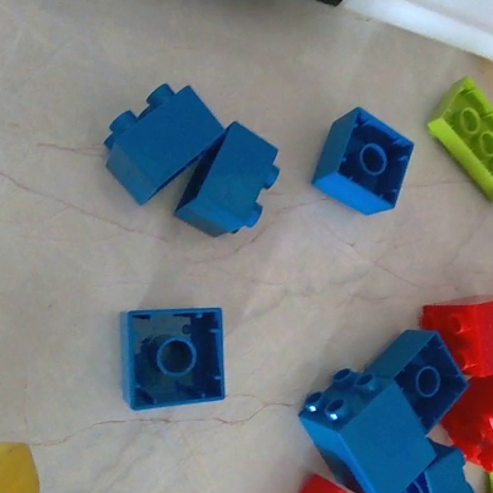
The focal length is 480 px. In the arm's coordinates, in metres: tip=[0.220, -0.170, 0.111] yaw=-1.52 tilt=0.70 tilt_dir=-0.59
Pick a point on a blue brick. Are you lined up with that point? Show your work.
Blue brick: at (172, 347)
Spot straight below the gripper: (173, 411)
Error right in the image ≈ 0.001 m
Error up in the image ≈ 0.020 m
Image right, in the arm's axes = (cos(yaw), sin(yaw)) = (cos(-1.52), sin(-1.52)) = (0.051, -0.999)
Image up, in the arm's axes = (-sin(yaw), cos(yaw)) = (0.999, 0.051)
Move = error right × image right + error up × image up = 0.001 × (0.051, -0.999) + 0.020 × (0.999, 0.051) = (0.020, 0.000) m
Target = tip + move = (0.220, -0.170) + (0.020, 0.000) = (0.240, -0.170) m
Distance to move = √(0.020² + 0.000²) = 0.02000 m
Lined up (within 0.02 m)? 0.02000 ≥ 0.02, so no
